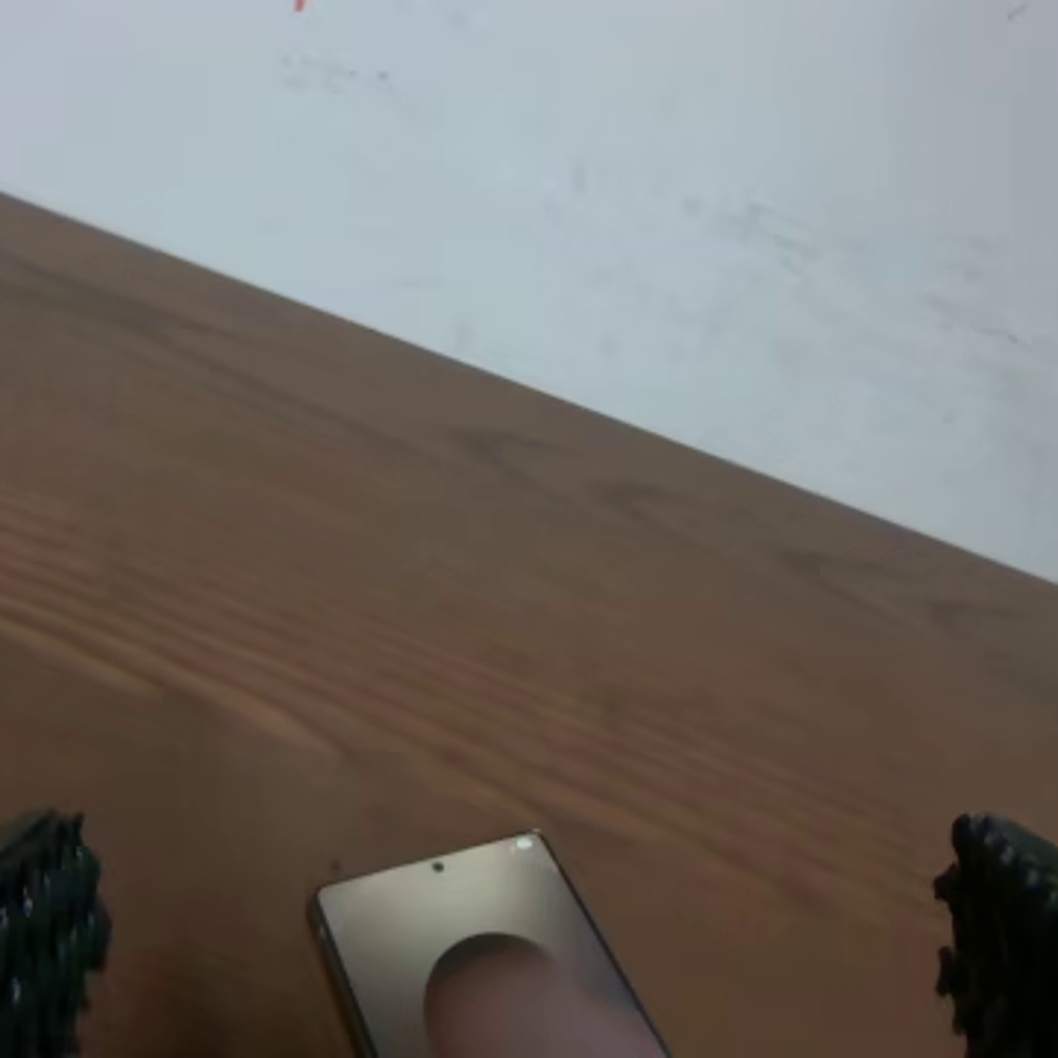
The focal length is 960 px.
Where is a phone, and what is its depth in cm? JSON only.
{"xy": [474, 971], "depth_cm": 25.5}
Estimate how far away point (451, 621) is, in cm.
38.9
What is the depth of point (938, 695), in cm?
47.9
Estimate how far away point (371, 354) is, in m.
0.57
